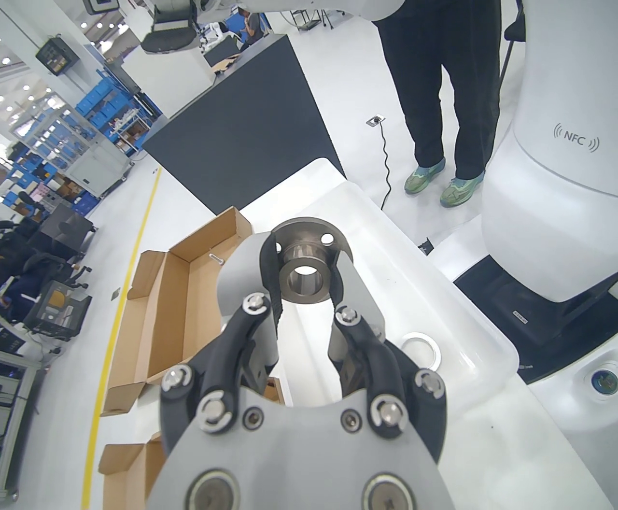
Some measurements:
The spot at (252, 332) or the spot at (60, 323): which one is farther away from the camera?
The spot at (60, 323)
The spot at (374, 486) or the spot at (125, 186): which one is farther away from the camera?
The spot at (125, 186)
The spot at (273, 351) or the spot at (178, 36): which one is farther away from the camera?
The spot at (178, 36)
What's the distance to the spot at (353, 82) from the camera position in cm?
248.0 cm
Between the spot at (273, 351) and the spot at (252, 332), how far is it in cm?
2.0 cm
